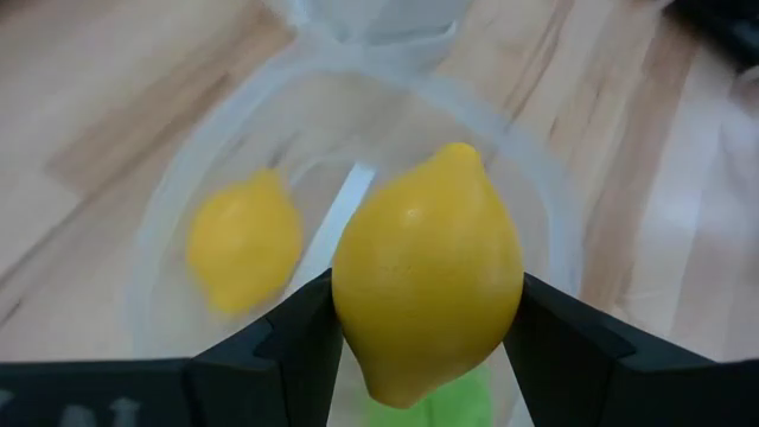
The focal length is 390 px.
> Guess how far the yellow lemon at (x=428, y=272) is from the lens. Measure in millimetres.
73 millimetres
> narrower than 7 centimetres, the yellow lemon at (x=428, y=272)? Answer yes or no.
yes
